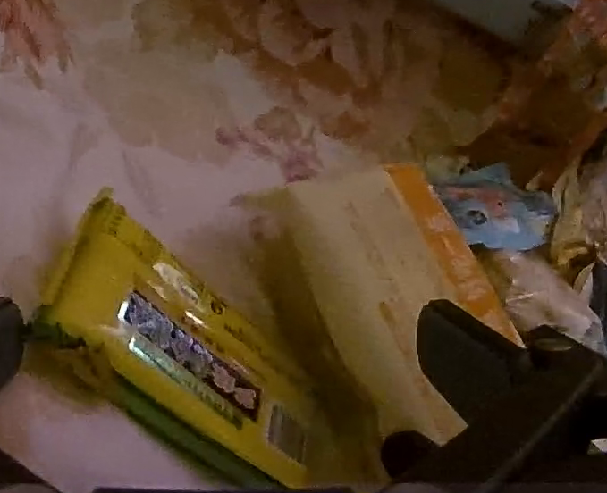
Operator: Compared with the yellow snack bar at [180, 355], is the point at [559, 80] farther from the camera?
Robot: yes
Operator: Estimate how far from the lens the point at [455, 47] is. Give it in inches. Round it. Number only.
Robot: 13
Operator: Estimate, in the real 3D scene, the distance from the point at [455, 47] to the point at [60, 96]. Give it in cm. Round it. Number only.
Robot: 22
